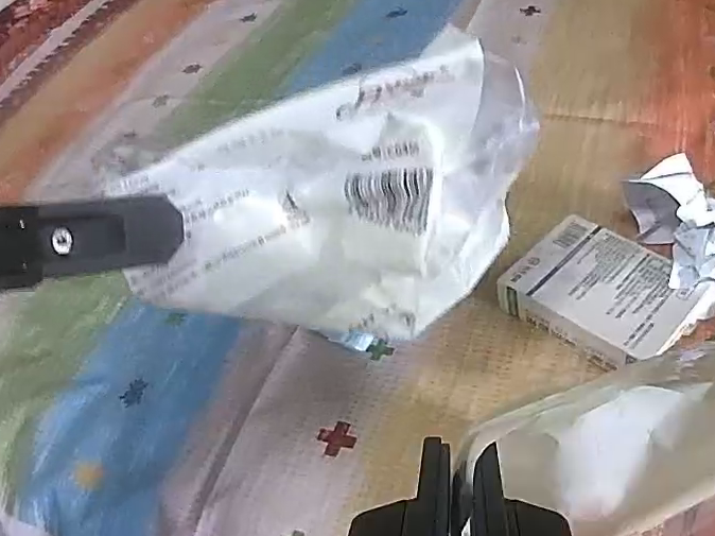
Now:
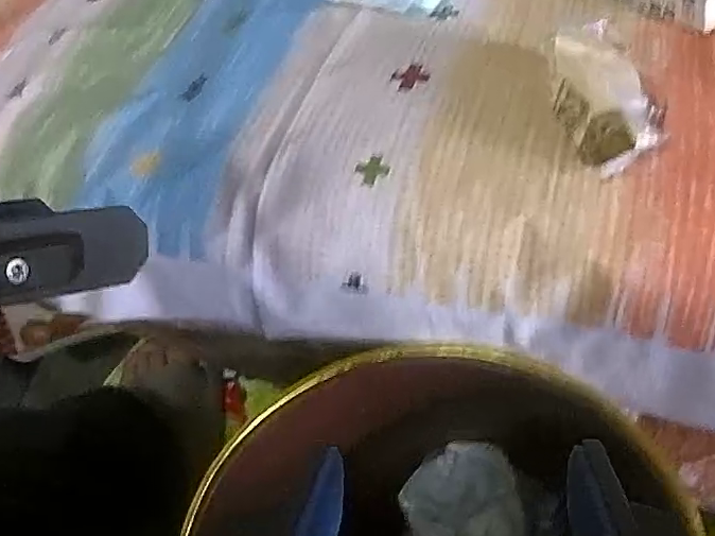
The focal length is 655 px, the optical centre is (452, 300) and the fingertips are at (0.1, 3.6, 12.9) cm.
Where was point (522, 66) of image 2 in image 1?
[448, 436]
